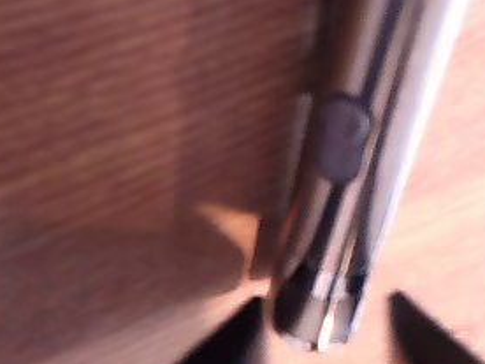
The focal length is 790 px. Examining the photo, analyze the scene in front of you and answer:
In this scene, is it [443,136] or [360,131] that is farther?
[443,136]

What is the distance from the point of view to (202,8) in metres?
0.108

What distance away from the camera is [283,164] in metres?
0.135

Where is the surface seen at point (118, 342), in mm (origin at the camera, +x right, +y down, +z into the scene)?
(-22, 29, 146)

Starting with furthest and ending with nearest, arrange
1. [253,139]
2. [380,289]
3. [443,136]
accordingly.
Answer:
1. [380,289]
2. [443,136]
3. [253,139]

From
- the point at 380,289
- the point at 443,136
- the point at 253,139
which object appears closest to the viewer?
the point at 253,139

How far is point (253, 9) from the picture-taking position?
11.2 centimetres

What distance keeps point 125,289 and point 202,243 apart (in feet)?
0.049

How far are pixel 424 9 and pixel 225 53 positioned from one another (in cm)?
3.0

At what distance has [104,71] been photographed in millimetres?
107

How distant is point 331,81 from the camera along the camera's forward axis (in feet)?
0.372

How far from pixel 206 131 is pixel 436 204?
0.064 meters

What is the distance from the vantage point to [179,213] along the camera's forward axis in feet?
0.431

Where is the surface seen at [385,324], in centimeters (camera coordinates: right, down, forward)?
(3.4, 3.4, 18.7)

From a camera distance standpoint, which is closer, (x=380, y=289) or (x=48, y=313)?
(x=48, y=313)

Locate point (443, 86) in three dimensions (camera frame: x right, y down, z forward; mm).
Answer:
(37, -17, 142)

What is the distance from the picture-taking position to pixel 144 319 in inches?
5.72

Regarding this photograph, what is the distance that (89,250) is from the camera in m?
0.127

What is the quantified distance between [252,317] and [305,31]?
4.4 cm

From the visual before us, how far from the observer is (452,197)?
16.7 cm

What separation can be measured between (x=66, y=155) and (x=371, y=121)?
0.142 feet

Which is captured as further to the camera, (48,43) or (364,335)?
(364,335)

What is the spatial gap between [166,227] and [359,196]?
0.032m
